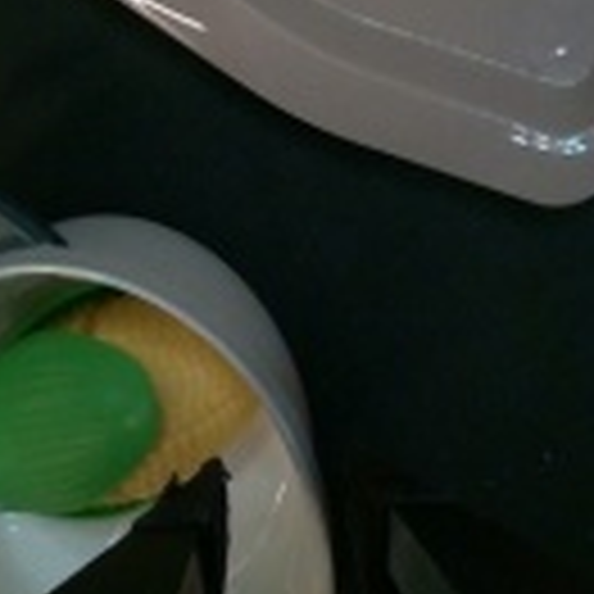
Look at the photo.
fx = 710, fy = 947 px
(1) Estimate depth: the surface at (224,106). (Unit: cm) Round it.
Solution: 17 cm.
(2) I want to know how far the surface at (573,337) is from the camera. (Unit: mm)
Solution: Around 181 mm.
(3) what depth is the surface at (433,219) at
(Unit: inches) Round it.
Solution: Close to 7 in.
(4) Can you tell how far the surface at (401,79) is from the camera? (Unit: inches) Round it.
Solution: The camera is 6 in from the surface at (401,79).
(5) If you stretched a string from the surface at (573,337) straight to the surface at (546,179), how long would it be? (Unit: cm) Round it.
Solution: approx 3 cm
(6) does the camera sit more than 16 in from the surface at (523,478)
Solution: Nope.
